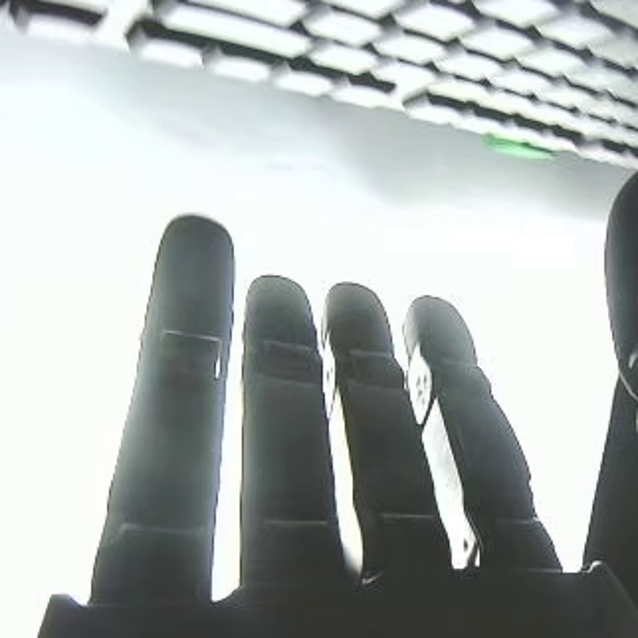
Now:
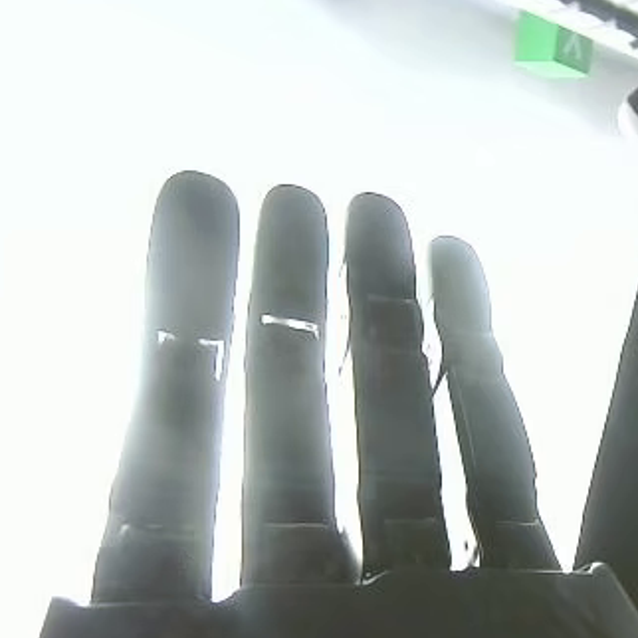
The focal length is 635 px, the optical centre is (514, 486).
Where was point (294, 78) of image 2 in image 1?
[285, 171]
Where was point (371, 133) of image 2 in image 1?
[359, 214]
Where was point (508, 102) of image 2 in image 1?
[488, 175]
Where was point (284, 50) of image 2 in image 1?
[275, 148]
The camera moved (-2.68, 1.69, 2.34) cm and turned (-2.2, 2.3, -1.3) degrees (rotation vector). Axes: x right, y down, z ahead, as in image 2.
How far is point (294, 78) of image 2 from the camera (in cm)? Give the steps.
In image 1: (285, 171)
Lens distortion: too large to triangulate
Depth ≈ 33.3 cm
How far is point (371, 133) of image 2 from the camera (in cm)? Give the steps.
In image 1: (359, 214)
Lens distortion: too large to triangulate
Depth ≈ 37.2 cm
